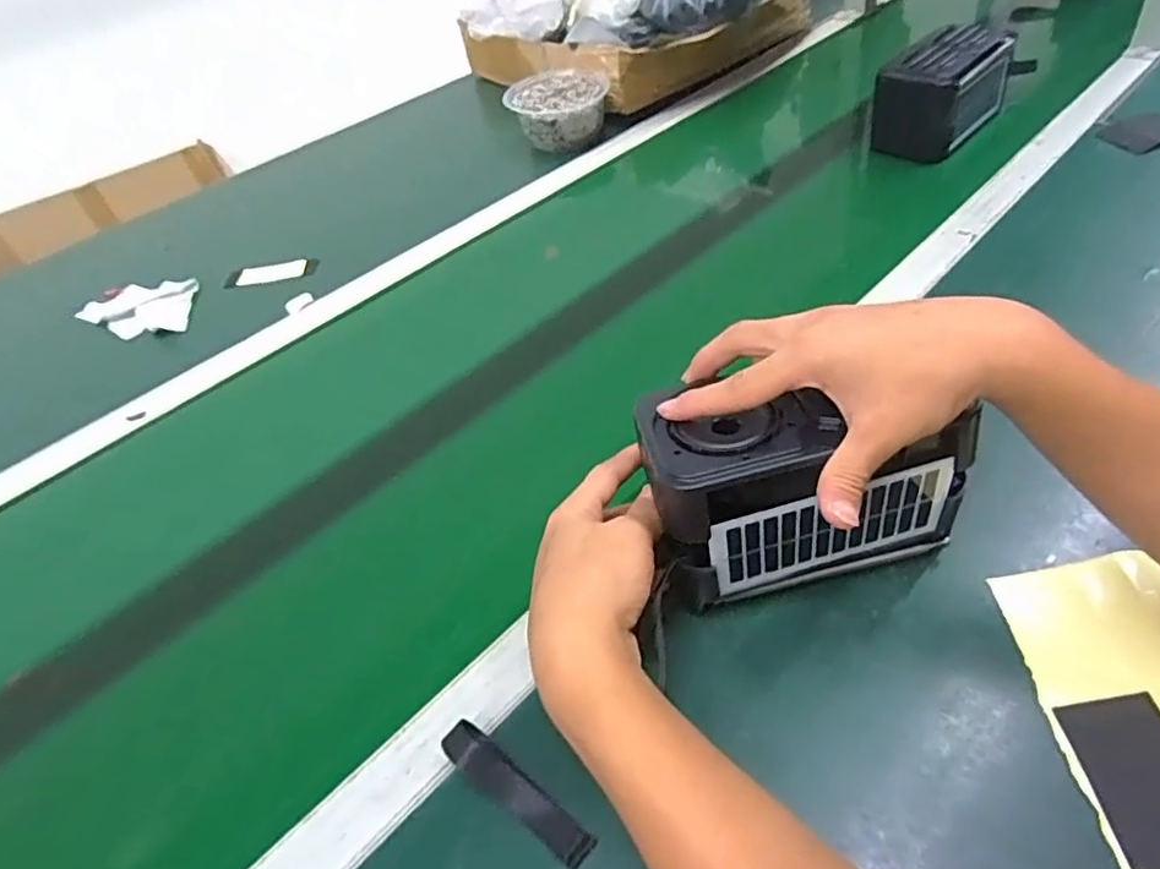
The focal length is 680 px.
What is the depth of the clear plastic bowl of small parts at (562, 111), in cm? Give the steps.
Edges: (503, 104), (605, 104)
Real span ≈ 13.6 cm
Apparent span = 605 − 503 = 102 px
Depth = focal length × real span ÷ apparent span = 680 × 13.6 ÷ 102 = 90.7 cm
